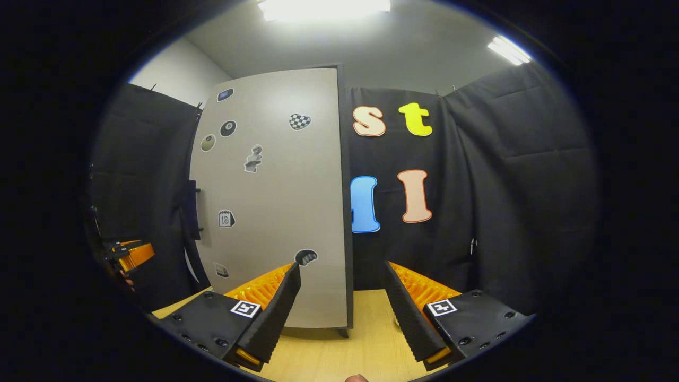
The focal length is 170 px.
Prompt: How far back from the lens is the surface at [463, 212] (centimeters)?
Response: 72.3

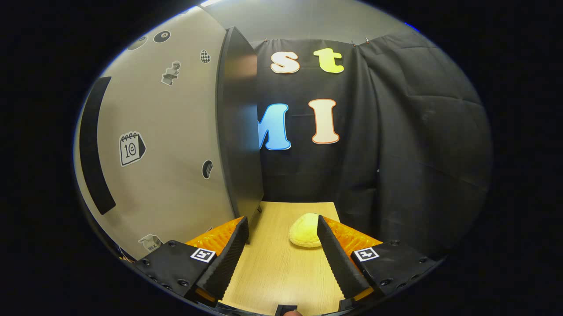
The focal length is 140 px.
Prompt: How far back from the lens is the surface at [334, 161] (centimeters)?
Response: 77.5

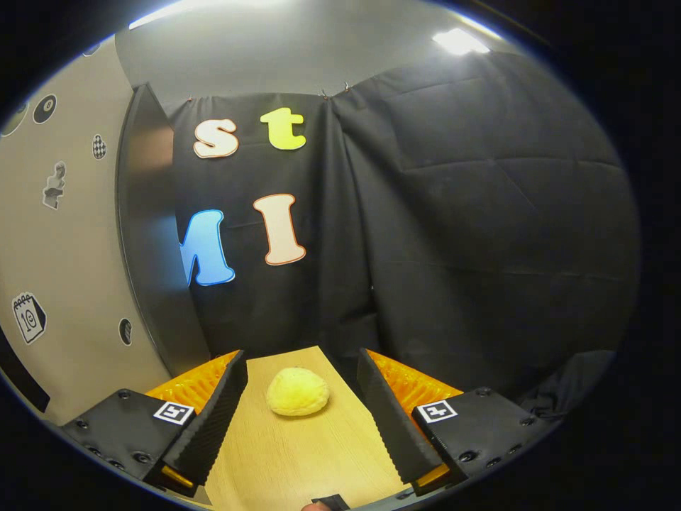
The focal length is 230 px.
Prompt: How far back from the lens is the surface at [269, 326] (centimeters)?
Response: 80.3

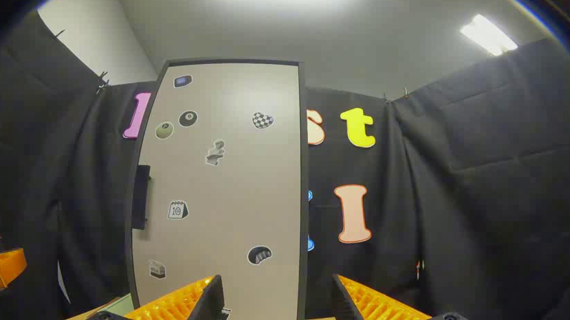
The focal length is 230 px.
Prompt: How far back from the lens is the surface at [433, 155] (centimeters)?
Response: 78.5

